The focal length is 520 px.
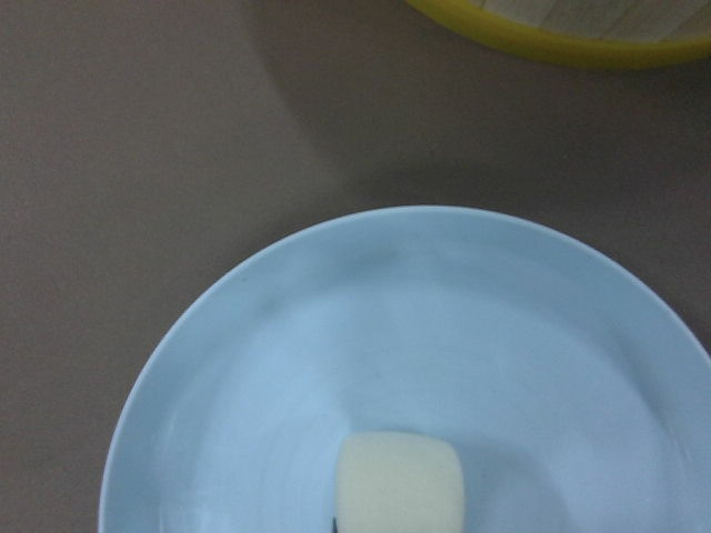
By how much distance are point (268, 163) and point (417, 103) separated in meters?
0.053

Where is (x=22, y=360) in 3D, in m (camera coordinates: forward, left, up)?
(0.174, 0.113, -0.031)

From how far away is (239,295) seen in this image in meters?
0.155

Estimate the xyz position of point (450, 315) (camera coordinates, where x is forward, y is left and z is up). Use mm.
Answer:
(165, -30, -15)

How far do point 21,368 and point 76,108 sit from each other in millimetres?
90

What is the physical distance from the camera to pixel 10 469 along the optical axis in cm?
17.3

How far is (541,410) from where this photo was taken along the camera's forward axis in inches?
6.45

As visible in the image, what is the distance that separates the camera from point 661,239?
0.168m

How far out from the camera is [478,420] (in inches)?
6.48

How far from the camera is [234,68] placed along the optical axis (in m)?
0.174

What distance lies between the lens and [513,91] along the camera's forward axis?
0.171 metres

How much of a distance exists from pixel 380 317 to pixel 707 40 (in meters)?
0.126

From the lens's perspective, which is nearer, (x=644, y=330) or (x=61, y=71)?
(x=644, y=330)

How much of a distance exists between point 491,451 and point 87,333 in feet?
0.455

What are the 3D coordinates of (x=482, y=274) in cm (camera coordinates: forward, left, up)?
(16.2, -4.0, -0.2)

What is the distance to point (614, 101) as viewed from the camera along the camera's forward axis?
17.0 centimetres

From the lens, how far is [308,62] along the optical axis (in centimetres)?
17.3

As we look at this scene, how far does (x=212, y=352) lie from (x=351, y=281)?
48mm

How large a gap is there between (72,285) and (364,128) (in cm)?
11.2
